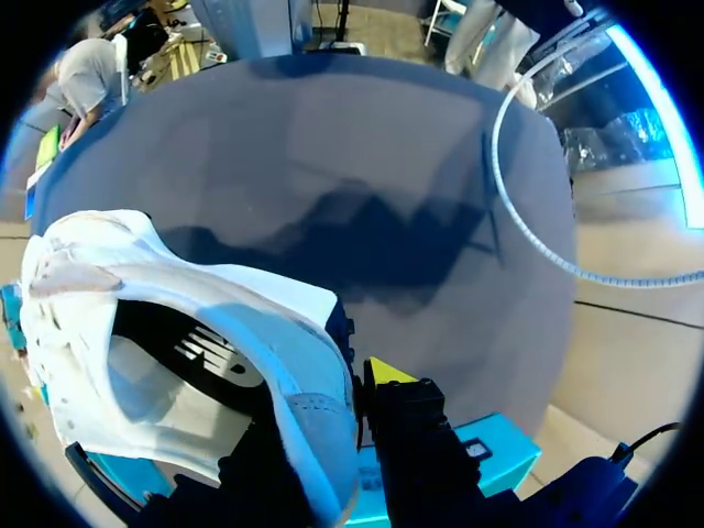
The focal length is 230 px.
Estimate the camera's range to point (389, 251). Measure in centimeters. Round it. Format: JSON Answer: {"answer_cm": 28}
Find the distance between point (514, 120) and the camera. Measure in centimeters. Round it. Format: JSON Answer: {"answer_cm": 30}
Measure how far point (389, 251) and point (496, 112) are from each other. Measure in centimeters. Round it. Format: JSON Answer: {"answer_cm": 35}
Give me the range from the camera to point (393, 358). Measure in centimeters. Round it. Format: JSON Answer: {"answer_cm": 29}
